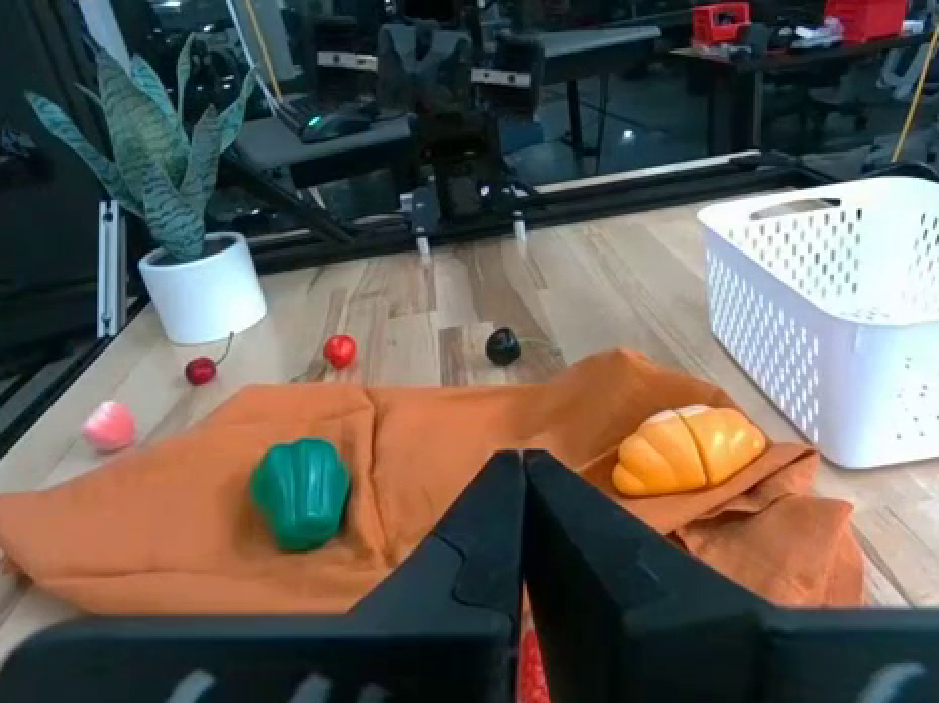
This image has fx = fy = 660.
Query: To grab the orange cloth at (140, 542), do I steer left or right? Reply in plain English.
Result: Left, I think.
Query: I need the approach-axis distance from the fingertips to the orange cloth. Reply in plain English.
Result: That'd be 171 mm.
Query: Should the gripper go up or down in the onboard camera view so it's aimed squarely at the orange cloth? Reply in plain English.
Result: Move down in the image.
